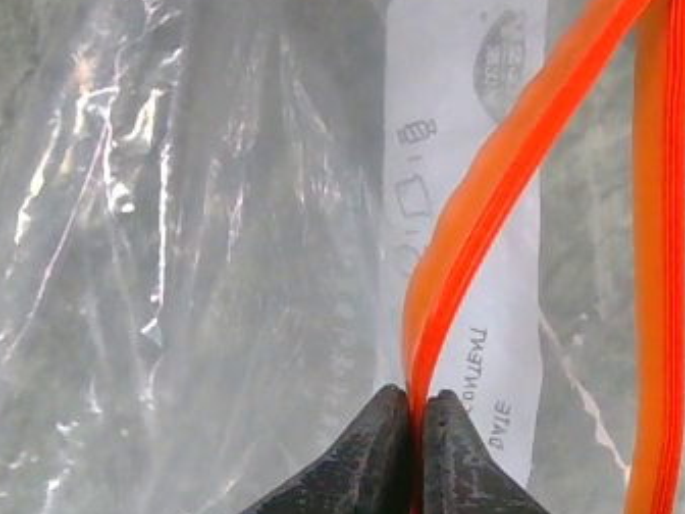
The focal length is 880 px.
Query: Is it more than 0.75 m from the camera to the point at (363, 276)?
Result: no
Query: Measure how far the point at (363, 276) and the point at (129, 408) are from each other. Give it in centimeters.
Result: 9.6 cm
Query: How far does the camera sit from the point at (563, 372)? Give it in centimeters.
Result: 33.1 cm
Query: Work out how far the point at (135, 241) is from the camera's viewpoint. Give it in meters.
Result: 0.329 m
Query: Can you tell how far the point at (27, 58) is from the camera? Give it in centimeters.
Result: 33.8 cm
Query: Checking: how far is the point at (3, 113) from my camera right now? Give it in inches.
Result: 13.1 in
